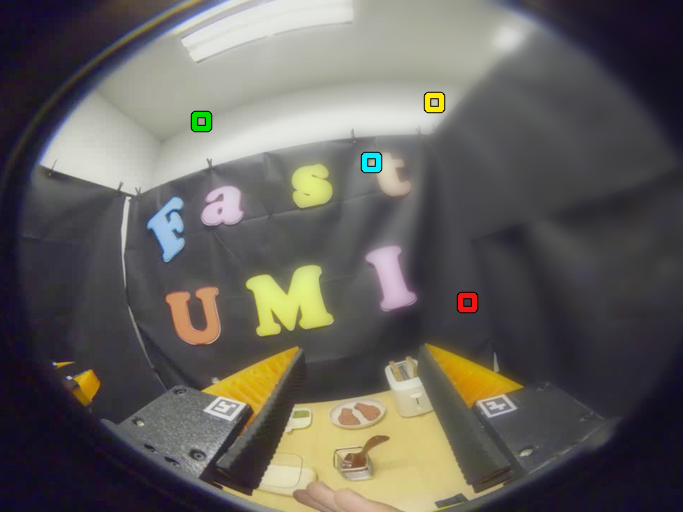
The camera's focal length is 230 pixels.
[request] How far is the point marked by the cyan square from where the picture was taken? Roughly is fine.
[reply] Roughly 1090 millimetres
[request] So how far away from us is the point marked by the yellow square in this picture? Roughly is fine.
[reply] Roughly 1246 millimetres
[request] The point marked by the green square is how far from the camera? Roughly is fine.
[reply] Roughly 1386 millimetres
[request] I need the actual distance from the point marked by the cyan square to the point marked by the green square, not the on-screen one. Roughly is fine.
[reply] Roughly 1678 millimetres
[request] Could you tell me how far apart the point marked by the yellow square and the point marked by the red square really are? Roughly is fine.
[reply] Roughly 1624 millimetres
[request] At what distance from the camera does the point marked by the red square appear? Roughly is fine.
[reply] Roughly 951 millimetres
